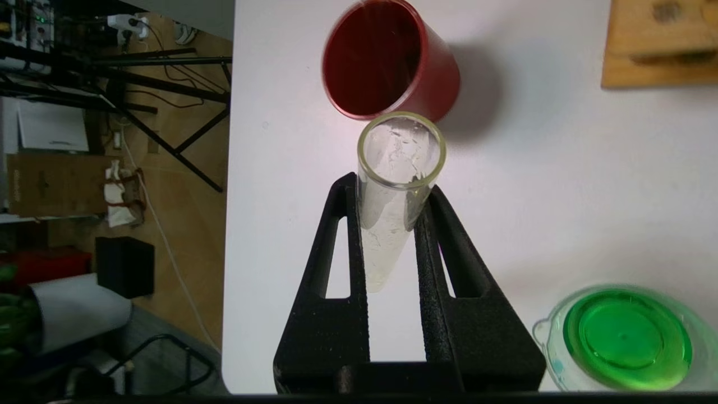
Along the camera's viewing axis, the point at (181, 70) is 1.781 m out.
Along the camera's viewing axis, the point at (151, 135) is 1.354 m out.
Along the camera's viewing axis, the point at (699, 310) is 0.226 m out.
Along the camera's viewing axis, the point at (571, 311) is 0.260 m out.
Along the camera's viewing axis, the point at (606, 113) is 0.250 m out.
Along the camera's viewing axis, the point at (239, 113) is 0.453 m out.
